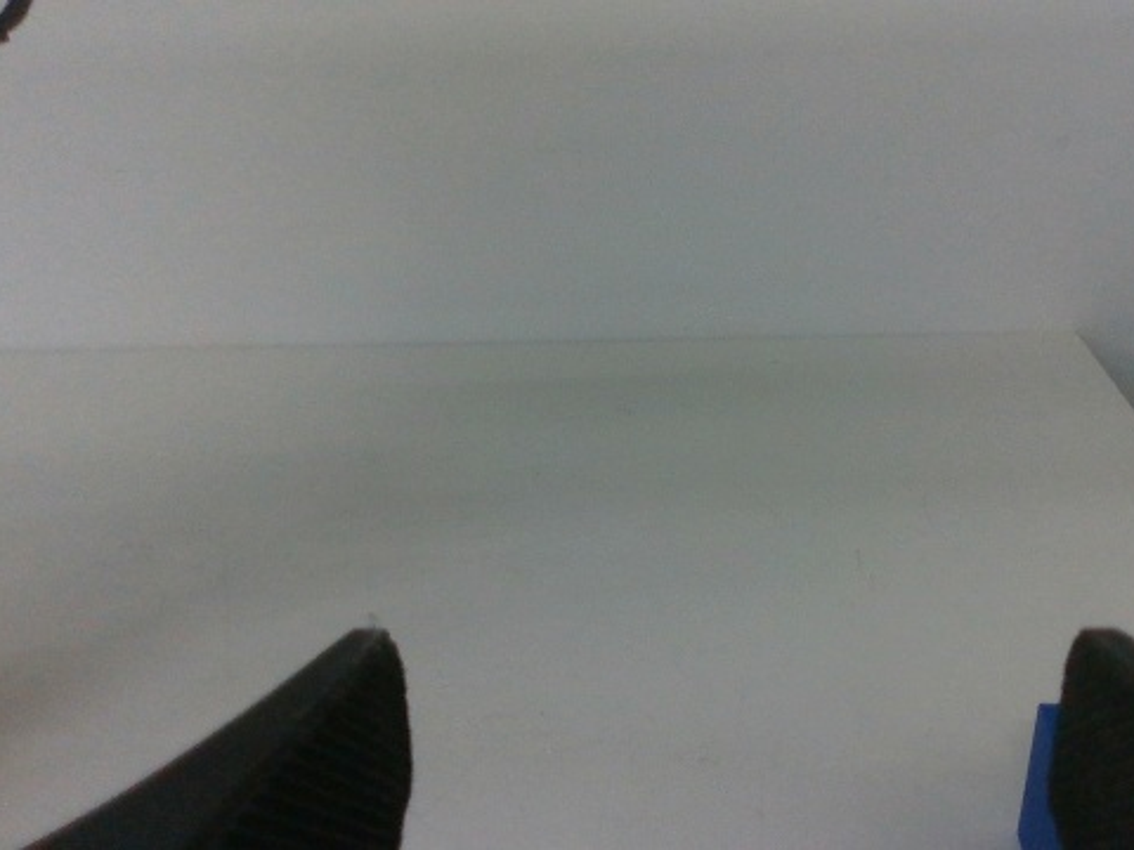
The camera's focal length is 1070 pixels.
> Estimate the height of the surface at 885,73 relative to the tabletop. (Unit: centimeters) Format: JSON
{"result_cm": 15.4}
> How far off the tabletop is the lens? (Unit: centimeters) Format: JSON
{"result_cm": 25.8}
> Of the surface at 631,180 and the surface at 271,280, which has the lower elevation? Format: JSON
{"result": "surface at 271,280"}
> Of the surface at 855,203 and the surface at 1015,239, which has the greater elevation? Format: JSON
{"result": "surface at 855,203"}
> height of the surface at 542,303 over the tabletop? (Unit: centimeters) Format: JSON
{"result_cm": 2.7}
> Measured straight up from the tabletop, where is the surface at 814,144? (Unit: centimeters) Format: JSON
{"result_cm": 11.7}
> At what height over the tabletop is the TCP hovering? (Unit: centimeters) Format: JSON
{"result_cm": 17.4}
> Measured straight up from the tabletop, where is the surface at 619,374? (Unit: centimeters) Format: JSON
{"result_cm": 0.0}
